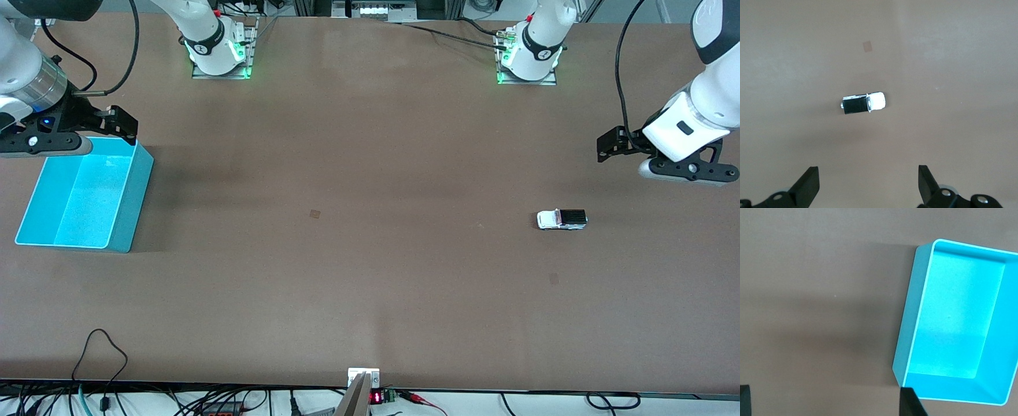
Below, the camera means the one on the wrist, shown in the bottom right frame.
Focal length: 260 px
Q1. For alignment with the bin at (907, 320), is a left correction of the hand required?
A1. no

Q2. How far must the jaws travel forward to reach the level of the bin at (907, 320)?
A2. Around 38.3 centimetres to go.

